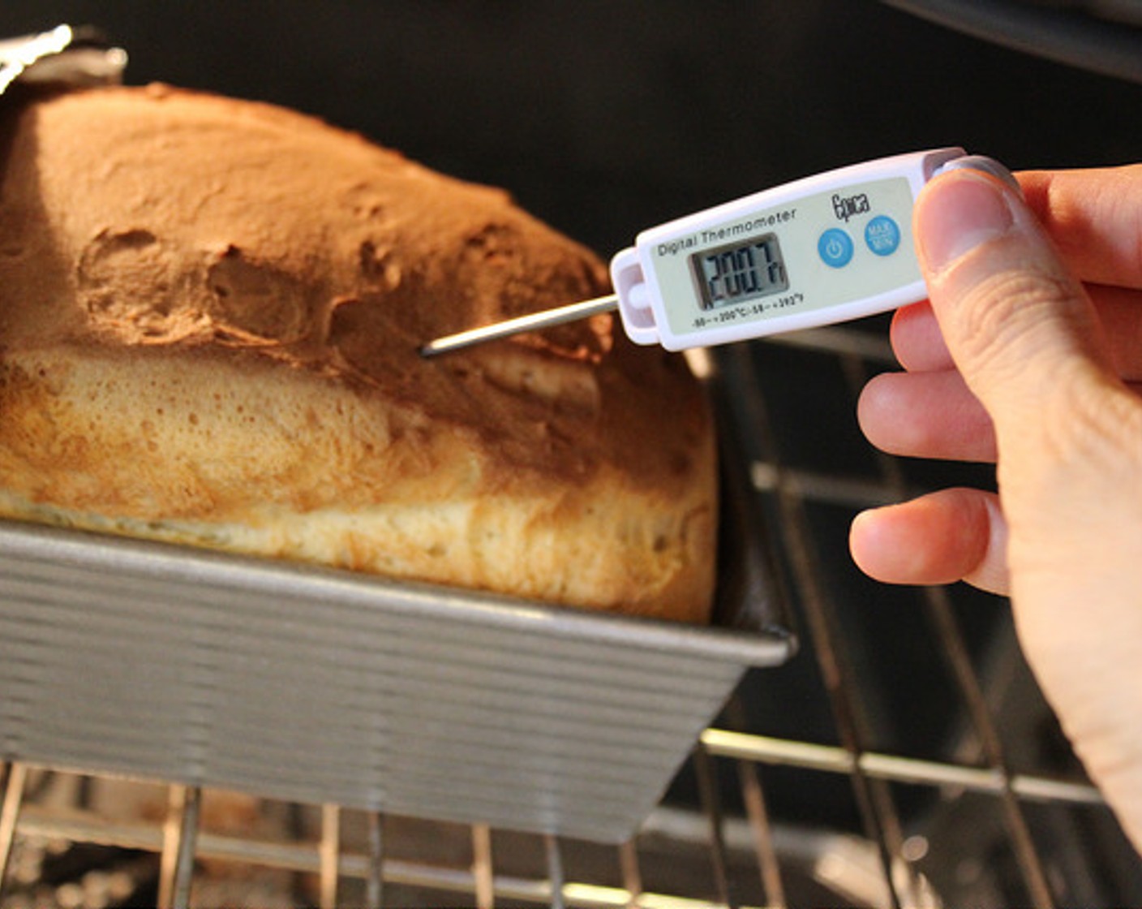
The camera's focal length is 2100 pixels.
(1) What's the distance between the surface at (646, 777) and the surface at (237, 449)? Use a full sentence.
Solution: The segment joining the surface at (646, 777) and the surface at (237, 449) has a length of 134 mm.
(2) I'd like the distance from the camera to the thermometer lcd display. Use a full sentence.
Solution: As far as I can tell, the thermometer lcd display is 424 mm from the camera.
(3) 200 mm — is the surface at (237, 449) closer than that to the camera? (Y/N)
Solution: N.
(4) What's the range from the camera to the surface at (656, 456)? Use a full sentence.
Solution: The distance from the camera to the surface at (656, 456) is 493 mm.
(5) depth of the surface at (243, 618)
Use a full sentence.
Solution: As far as I can tell, the surface at (243, 618) is 454 mm from the camera.
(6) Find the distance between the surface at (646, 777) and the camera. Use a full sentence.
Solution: The camera sees the surface at (646, 777) at a depth of 512 mm.
